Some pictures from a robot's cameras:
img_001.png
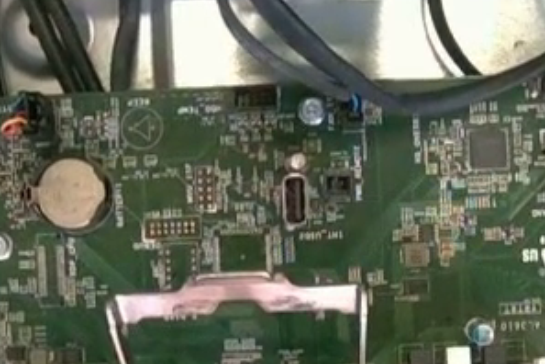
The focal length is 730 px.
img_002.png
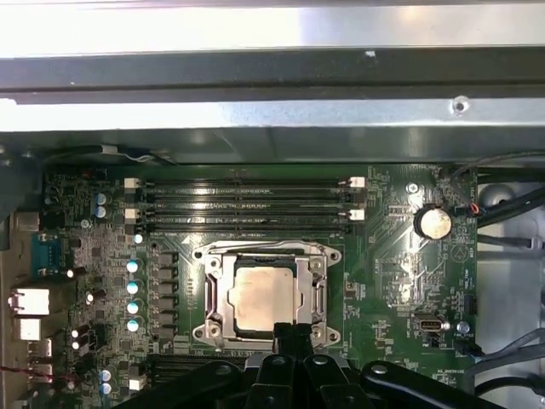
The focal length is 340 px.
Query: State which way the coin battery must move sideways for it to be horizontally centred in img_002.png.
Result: left
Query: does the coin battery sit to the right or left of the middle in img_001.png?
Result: left
